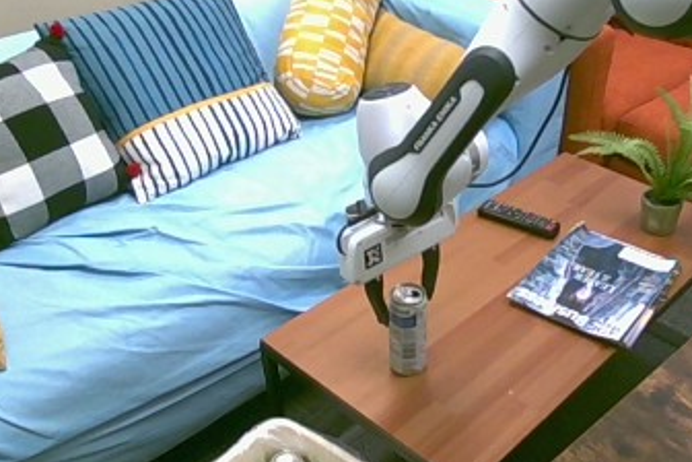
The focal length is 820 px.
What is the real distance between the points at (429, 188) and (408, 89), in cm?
16.8
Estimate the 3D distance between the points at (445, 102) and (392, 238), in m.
0.297
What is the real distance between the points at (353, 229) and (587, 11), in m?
0.437
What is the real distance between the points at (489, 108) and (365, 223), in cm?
30.4
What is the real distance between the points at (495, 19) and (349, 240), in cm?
37.2
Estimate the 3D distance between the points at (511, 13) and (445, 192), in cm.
22.5
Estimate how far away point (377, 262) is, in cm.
113.1
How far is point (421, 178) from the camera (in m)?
0.937
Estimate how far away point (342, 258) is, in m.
1.114
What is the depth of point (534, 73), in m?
0.861
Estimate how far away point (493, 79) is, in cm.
85.3
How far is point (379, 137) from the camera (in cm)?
104.3
